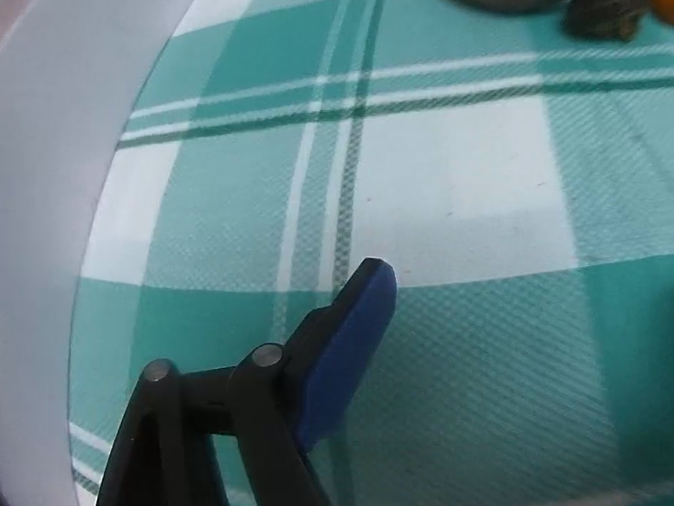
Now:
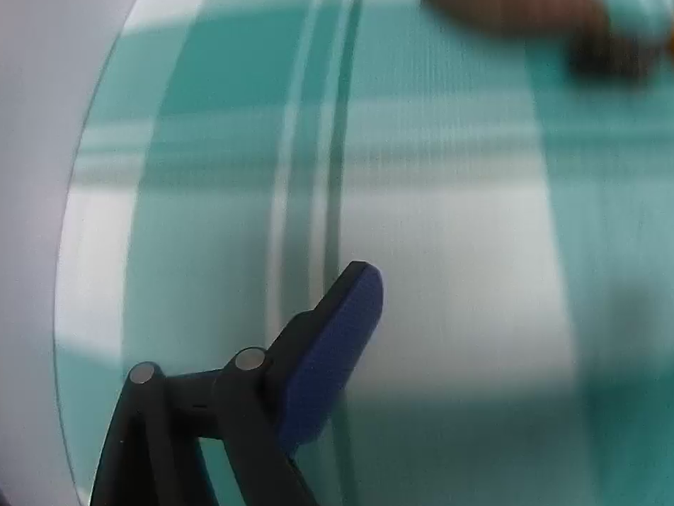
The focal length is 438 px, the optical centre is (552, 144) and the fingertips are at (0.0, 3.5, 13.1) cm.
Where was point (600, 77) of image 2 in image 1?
[595, 37]
